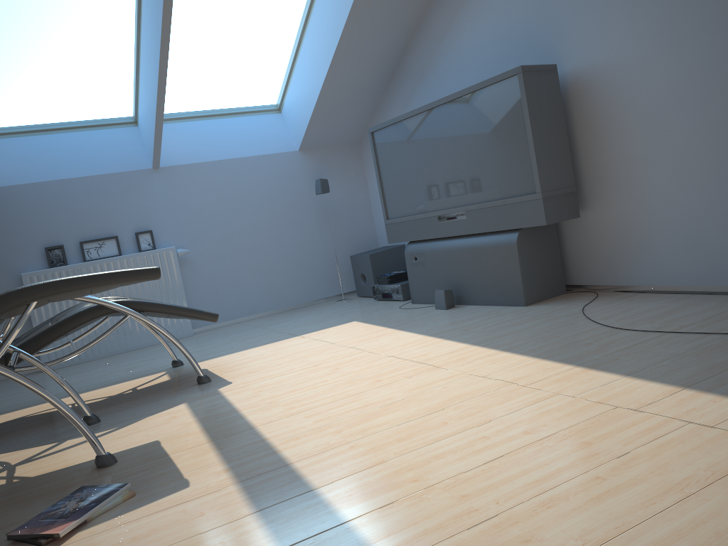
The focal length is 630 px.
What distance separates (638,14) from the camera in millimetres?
3422

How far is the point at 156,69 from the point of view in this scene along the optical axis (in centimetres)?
461

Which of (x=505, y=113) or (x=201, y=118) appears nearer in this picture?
(x=505, y=113)

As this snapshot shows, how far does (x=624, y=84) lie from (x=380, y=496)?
292 cm

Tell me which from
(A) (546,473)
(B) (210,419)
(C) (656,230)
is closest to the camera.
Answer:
(A) (546,473)

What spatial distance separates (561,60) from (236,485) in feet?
10.7

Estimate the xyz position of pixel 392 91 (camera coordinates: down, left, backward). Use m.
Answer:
(-1.65, -0.25, -5.72)

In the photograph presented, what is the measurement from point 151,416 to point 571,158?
2923 millimetres

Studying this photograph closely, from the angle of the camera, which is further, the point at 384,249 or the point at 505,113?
the point at 384,249

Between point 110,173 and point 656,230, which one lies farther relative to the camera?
point 110,173

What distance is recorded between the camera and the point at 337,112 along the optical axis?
582cm

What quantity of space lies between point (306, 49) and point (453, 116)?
1886mm

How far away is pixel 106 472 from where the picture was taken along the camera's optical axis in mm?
2269

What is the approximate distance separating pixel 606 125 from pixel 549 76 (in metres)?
0.45

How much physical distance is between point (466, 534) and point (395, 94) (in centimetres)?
481

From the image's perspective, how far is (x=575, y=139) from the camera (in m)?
3.97

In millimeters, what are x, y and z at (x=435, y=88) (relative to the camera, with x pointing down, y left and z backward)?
(-1504, -582, -5140)

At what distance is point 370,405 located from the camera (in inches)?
98.0

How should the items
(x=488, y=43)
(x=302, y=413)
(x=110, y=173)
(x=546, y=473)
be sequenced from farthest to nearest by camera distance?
1. (x=110, y=173)
2. (x=488, y=43)
3. (x=302, y=413)
4. (x=546, y=473)

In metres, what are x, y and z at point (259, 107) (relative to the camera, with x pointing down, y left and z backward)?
(-1.63, 1.04, -6.23)

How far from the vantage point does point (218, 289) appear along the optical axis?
5.76 meters

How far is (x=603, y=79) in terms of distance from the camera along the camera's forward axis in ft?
12.1

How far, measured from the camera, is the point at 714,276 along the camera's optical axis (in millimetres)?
3334
